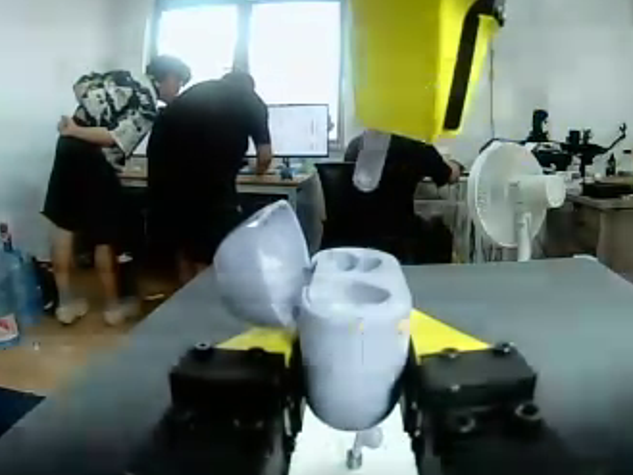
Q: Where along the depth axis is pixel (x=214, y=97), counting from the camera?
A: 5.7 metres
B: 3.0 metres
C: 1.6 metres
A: C
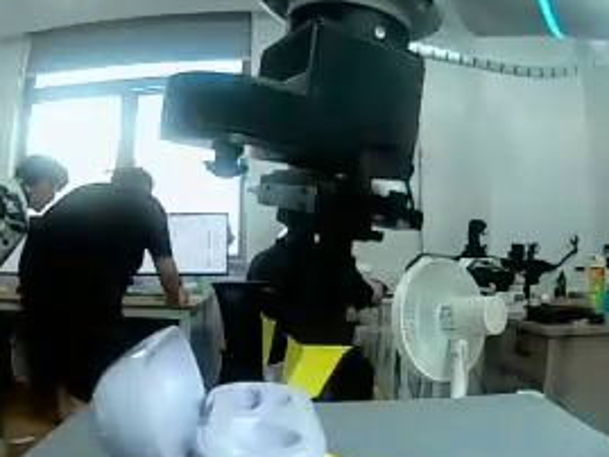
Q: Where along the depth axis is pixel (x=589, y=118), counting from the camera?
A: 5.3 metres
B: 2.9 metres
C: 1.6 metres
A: B
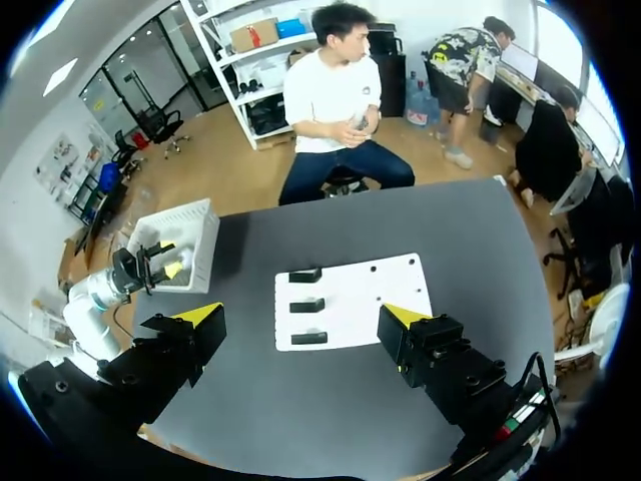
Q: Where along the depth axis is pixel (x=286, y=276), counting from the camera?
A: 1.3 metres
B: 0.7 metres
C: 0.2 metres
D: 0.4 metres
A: D
